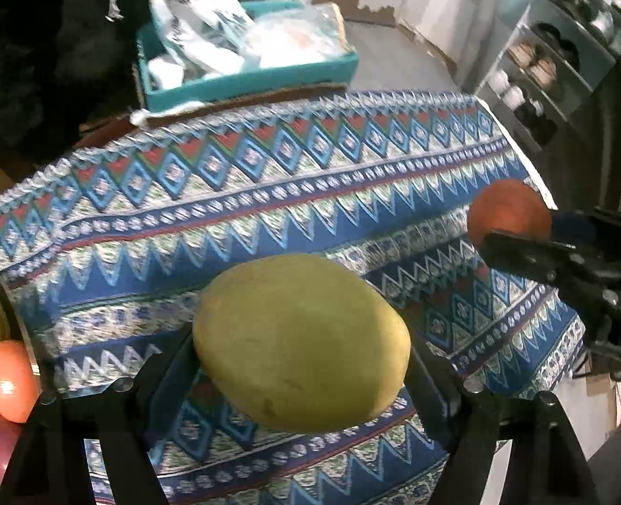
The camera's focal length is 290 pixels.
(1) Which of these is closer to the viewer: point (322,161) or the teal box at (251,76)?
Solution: Point (322,161) is nearer the lens.
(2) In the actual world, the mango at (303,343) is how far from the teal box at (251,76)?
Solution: It comes to 39.4 centimeters.
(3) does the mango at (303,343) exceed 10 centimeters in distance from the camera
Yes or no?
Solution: no
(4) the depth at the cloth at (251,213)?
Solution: I'd say 24.4 centimeters.
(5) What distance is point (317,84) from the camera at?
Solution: Approximately 41.8 centimeters.
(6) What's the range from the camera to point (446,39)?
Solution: About 117.0 centimeters.
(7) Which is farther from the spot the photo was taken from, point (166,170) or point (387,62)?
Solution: Probably point (387,62).
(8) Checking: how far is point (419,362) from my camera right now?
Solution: It's 8.8 centimeters away.
